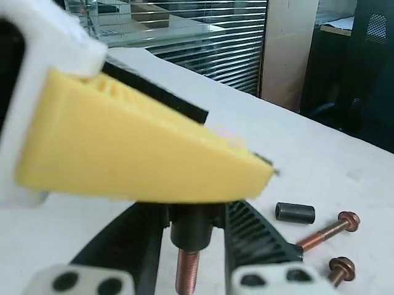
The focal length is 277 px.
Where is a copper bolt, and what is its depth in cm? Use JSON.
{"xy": [186, 270], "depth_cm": 13.5}
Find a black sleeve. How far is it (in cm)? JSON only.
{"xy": [192, 229], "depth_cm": 12.1}
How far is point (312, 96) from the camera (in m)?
1.581
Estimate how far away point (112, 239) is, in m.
0.092
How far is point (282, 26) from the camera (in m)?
1.150
